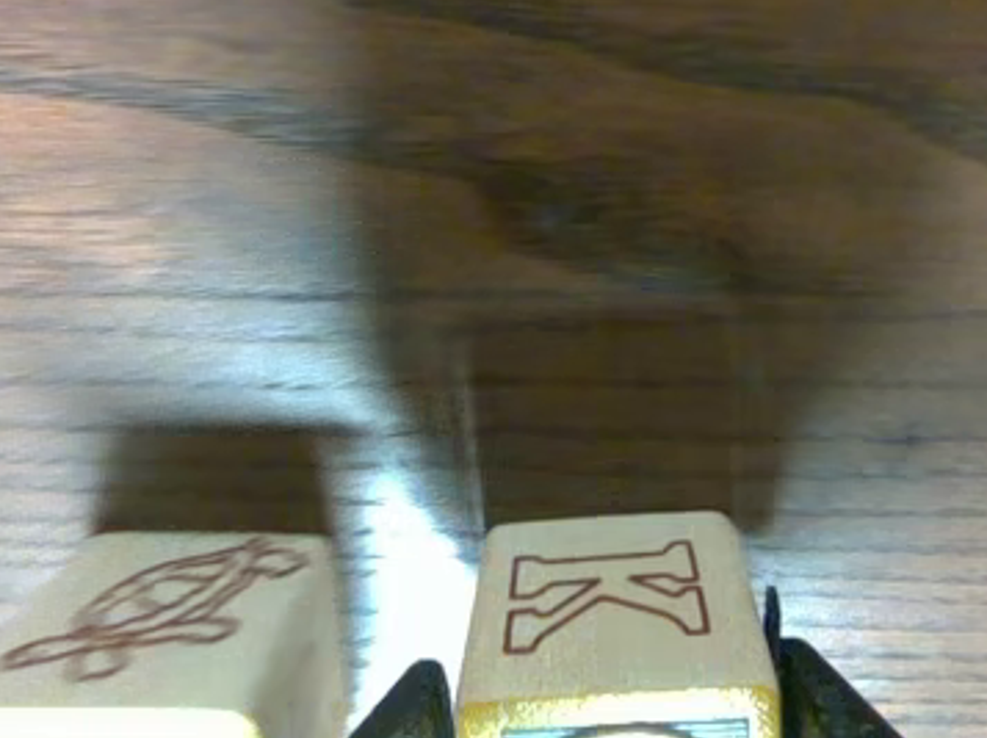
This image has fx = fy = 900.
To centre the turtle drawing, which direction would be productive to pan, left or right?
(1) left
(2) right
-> 1
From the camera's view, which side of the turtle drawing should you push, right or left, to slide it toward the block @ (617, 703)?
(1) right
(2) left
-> 2
